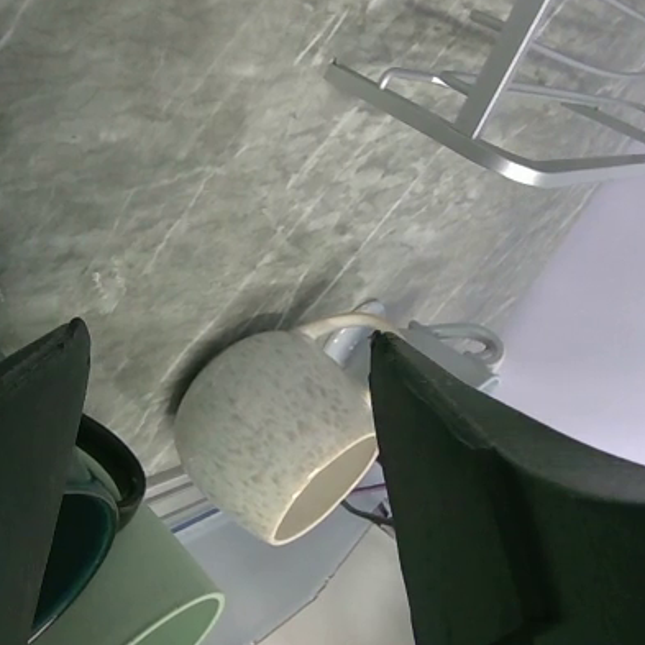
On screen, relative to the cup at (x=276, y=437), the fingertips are higher.
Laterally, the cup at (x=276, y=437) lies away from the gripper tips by 0.6 in right.
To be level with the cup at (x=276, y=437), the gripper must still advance 1.8 in.
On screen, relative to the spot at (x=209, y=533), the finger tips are higher.
